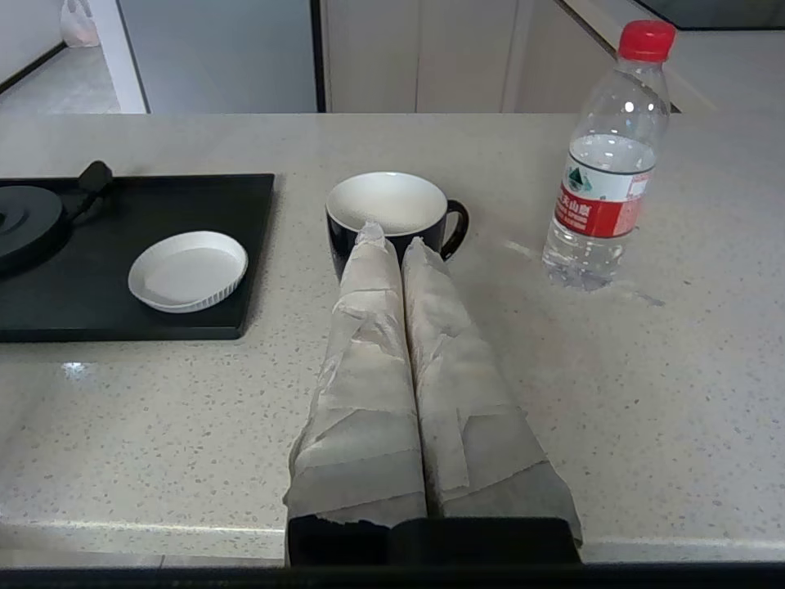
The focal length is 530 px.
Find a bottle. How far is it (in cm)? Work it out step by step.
Pixel: (622, 125)
Endpoints: (572, 139), (653, 165)
Size in the image = √((653 − 572)² + (165 − 139)²) = 85 px
Real size ≈ 6.0 cm
Distance from the camera = focal length × real size / size in the image = 530 × 6.0 / 85 = 37.4 cm
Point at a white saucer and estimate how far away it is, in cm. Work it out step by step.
Pixel: (186, 272)
Endpoints: (131, 291), (245, 253)
Size in the image = √((245 − 131)² + (291 − 253)²) = 120 px
Real size ≈ 10.3 cm
Distance from the camera = focal length × real size / size in the image = 530 × 10.3 / 120 = 45.5 cm
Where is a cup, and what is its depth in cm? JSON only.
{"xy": [393, 199], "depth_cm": 45.3}
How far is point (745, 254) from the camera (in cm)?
48.4
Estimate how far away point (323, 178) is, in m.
0.591
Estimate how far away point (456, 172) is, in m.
0.595
